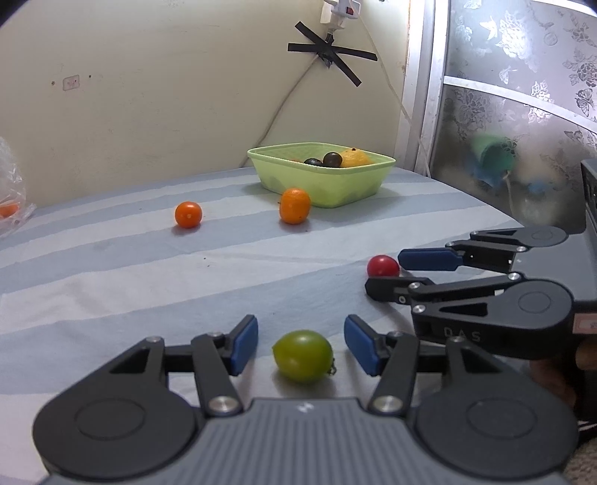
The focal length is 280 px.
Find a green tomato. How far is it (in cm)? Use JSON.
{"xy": [303, 356], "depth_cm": 12.8}
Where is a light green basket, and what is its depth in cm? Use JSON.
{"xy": [330, 187], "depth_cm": 30.9}
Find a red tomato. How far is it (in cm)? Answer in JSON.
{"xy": [382, 265], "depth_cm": 20.4}
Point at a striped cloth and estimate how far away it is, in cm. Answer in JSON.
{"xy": [96, 275], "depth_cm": 19.2}
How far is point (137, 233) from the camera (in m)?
0.256
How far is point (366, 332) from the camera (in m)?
0.115
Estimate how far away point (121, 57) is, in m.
0.299
